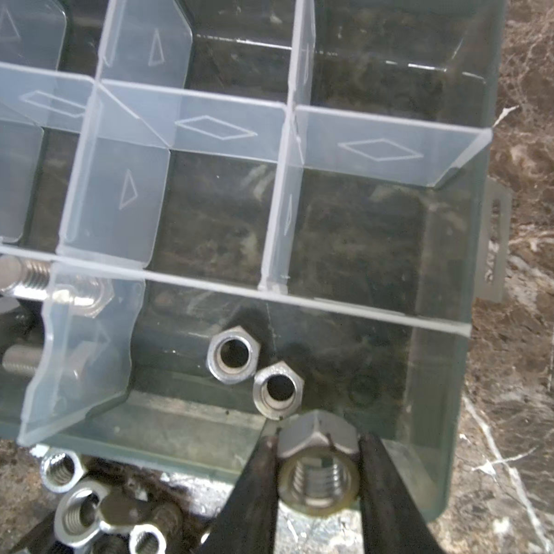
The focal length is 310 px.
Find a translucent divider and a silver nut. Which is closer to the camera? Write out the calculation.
Translucent divider: pixel (94, 303), depth ≈ 12.7 cm
Silver nut: pixel (279, 385), depth ≈ 15.6 cm
Compare the depths: 12.7 < 15.6
Closer: translucent divider
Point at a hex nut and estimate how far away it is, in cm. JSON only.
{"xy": [318, 451], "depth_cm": 8.7}
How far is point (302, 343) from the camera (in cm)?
16.2
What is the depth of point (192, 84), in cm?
17.2
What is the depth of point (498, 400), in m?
0.16
